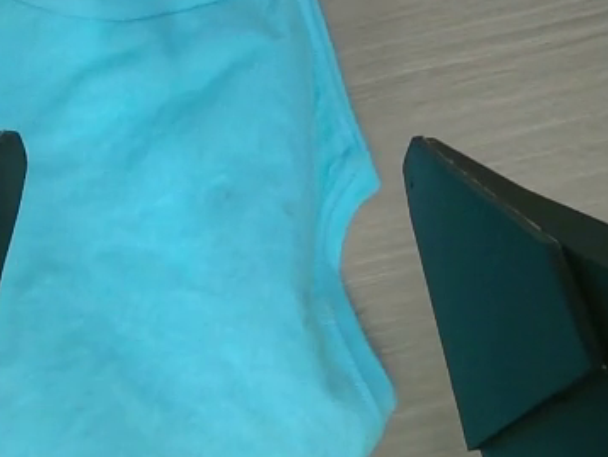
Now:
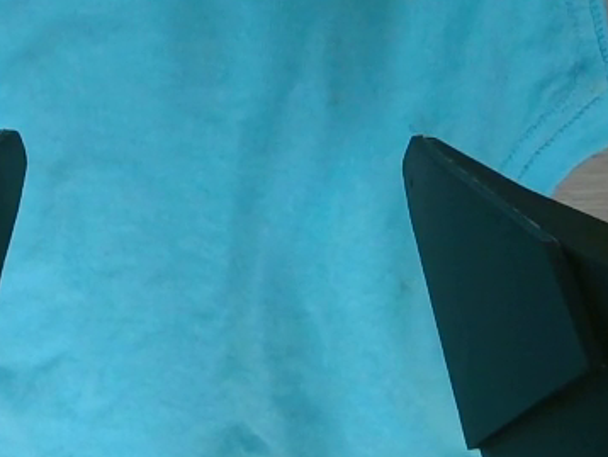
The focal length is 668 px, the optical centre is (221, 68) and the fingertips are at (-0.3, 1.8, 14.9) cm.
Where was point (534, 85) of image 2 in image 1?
[324, 166]
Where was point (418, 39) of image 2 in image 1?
[258, 148]
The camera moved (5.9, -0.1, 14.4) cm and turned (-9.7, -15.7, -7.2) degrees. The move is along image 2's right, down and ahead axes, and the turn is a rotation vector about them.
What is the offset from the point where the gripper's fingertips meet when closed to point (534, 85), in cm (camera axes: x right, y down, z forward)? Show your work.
Match in image 1: (324, 166)
Lens distortion: small, but there's too little parallax to triangulate reliably
Depth ≈ 23.0 cm
Right of the camera = (x - centre x) * depth / focal length = (534 - 221) * 23.0 / 668 = 10.8 cm
Down from the camera = (y - centre y) * depth / focal length = (85 - 68) * 23.0 / 668 = 0.6 cm
Offset = (right, down, depth) - fingertips = (10.8, 0.6, 23.0) - (-0.3, 1.8, 14.9) = (11.1, -1.2, 8.1) cm
Is that point where the fingertips would close? no
